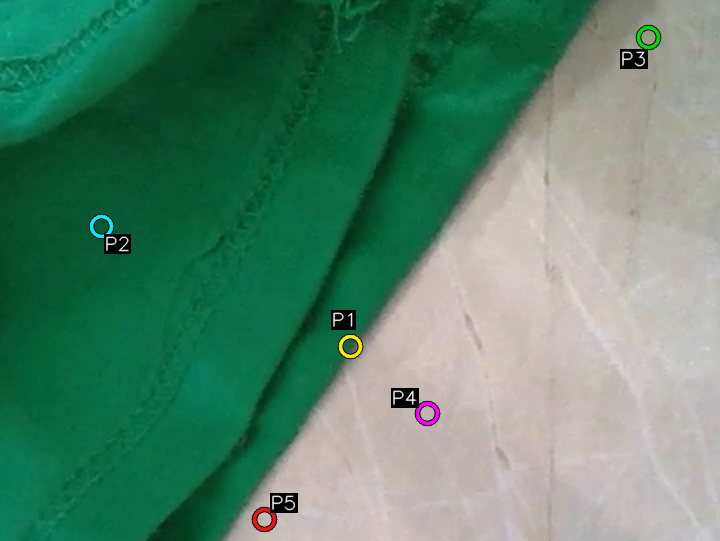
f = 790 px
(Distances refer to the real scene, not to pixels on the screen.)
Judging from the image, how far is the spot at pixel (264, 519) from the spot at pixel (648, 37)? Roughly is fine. roughly 8 centimetres
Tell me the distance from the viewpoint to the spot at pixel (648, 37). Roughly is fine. roughly 9 centimetres
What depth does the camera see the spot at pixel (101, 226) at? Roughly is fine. roughly 13 centimetres
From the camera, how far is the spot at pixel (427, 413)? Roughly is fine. roughly 10 centimetres
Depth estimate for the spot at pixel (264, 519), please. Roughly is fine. roughly 11 centimetres
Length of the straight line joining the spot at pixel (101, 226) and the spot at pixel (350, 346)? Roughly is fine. roughly 5 centimetres
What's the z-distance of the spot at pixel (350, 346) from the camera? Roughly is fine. roughly 11 centimetres
